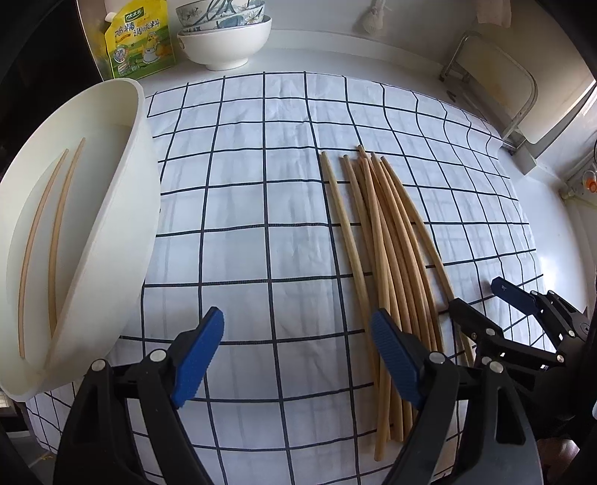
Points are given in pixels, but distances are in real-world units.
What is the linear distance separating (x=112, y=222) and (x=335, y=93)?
248 mm

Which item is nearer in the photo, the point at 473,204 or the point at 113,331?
the point at 113,331

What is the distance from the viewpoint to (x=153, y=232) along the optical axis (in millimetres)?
133

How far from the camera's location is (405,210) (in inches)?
6.97

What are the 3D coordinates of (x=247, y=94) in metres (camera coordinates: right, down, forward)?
(-0.055, -0.170, 0.203)

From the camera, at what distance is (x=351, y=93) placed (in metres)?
0.212

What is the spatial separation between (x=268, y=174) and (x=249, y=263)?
2.94 inches

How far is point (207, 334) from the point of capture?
94mm

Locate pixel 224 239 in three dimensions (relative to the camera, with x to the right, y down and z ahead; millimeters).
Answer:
(-51, -8, 152)

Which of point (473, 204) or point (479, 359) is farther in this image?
point (473, 204)

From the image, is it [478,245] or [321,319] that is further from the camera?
[478,245]

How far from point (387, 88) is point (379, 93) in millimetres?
15

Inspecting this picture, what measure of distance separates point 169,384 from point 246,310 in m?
0.077

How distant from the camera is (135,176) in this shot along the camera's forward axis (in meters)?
0.092

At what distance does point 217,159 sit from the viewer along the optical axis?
0.579 ft

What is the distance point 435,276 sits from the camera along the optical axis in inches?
6.27

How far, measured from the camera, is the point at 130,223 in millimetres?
93

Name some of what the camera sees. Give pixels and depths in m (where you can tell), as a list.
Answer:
- yellow-green seasoning pouch [139,40]
- white oval tray [123,208]: 0.084 m
- dark grid [243,194]: 0.166 m
